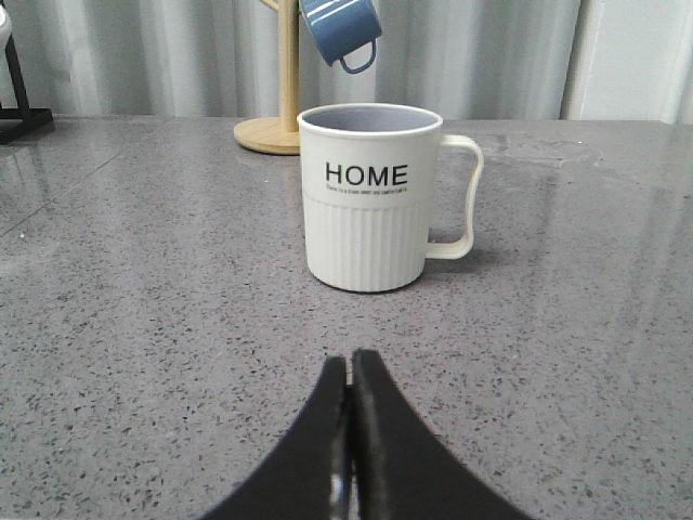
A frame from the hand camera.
Would a ruler show the cup as wider than 16 cm? Write 1 for yes and 0 for no. 0
what depth is the cup at
[cm] Just the number. 28.9
